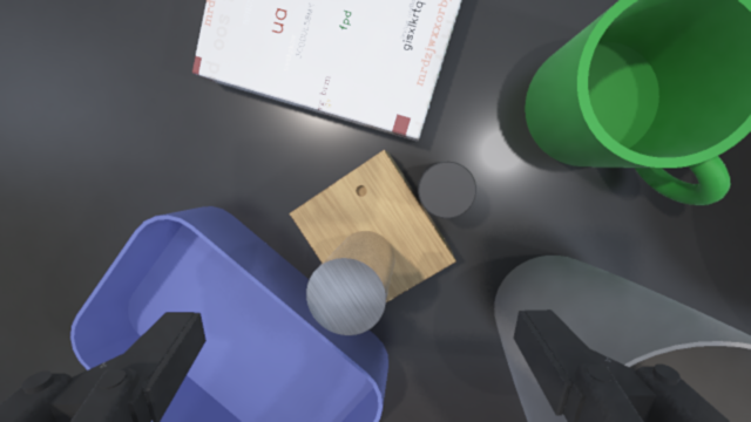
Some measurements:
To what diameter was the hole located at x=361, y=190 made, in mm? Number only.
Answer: 6
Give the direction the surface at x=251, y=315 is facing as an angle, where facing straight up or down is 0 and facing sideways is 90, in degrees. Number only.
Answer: 0
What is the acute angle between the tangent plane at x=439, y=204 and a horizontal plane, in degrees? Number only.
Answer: 0
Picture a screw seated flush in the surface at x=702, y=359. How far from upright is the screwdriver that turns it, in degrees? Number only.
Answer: 86
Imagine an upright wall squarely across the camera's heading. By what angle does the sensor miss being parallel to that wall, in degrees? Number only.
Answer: 80
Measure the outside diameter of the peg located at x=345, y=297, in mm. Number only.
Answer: 33
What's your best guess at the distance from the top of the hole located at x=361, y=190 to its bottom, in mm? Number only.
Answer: 4
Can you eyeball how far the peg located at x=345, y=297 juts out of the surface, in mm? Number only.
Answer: 60
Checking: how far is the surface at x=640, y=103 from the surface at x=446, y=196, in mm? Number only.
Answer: 127
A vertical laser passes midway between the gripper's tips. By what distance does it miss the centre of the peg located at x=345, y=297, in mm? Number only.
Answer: 16
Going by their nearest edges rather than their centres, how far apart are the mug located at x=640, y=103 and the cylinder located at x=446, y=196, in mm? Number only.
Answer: 47
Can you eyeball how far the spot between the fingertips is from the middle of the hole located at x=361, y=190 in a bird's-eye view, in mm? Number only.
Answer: 35
